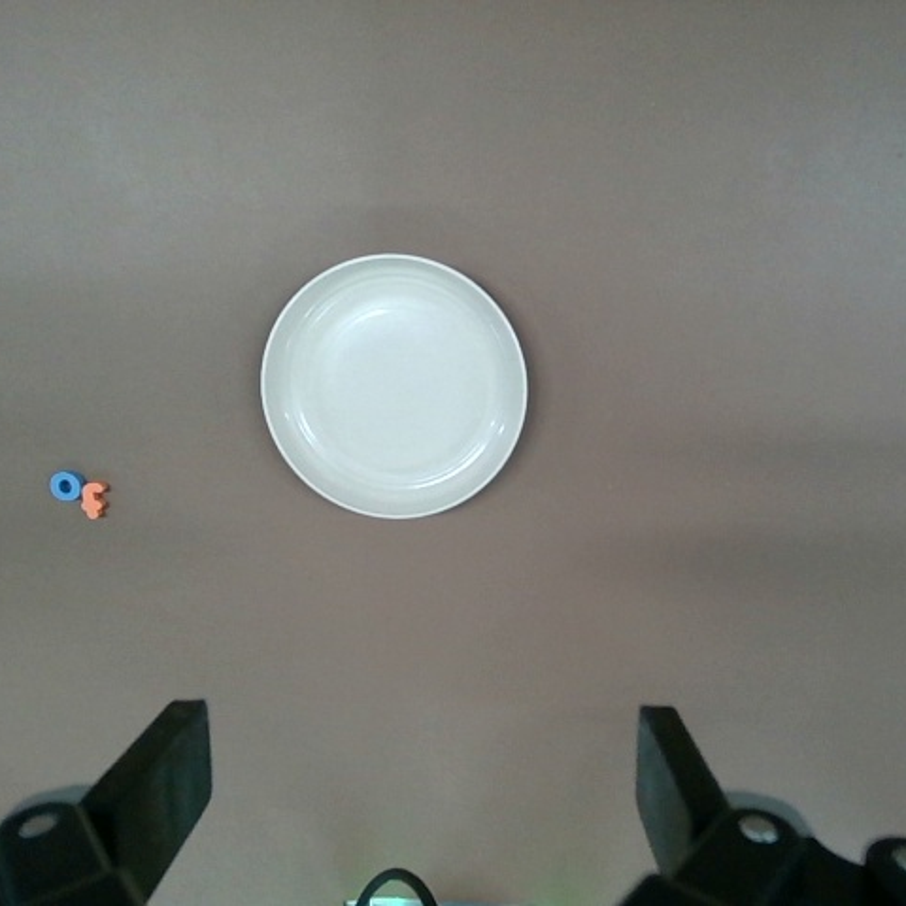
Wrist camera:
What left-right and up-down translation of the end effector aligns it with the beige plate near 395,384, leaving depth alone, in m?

0.049 m left, 0.068 m up

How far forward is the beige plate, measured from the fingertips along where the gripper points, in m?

0.411 m

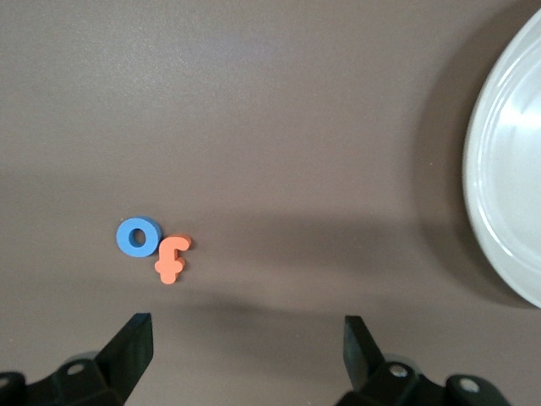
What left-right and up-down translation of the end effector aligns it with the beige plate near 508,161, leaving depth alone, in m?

0.150 m right, 0.081 m up

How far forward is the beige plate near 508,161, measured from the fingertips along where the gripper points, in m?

0.035 m

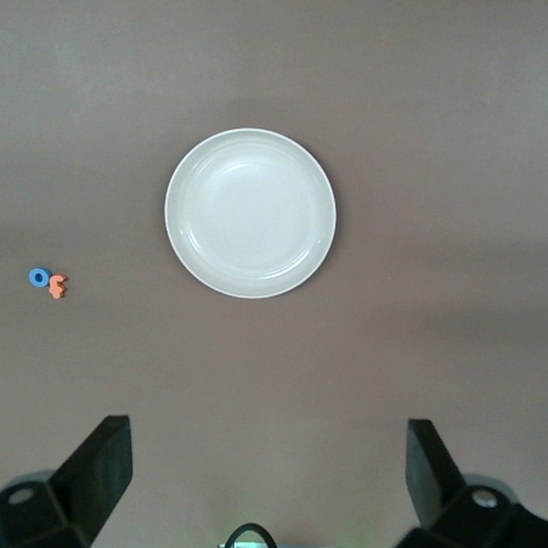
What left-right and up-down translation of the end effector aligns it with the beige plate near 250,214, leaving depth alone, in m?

0.049 m left, 0.065 m up

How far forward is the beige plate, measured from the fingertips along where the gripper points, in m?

0.412 m

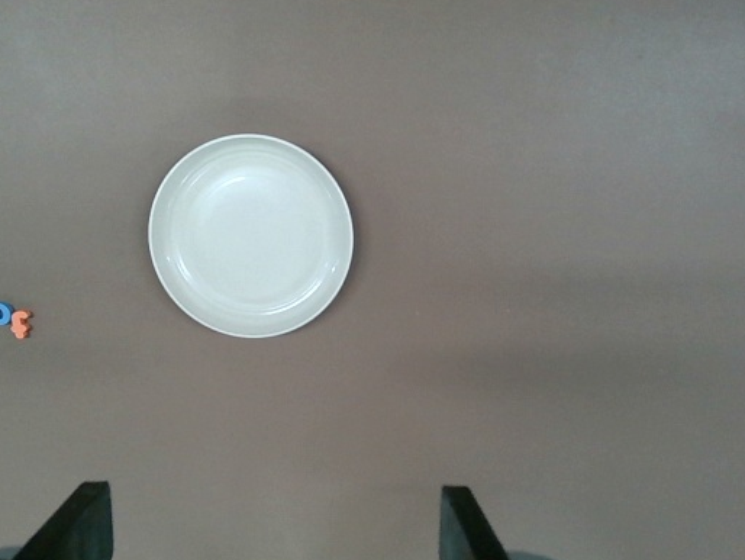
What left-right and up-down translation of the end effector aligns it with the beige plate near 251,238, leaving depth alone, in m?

0.052 m left, 0.068 m up

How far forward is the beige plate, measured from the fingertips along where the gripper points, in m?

0.412 m

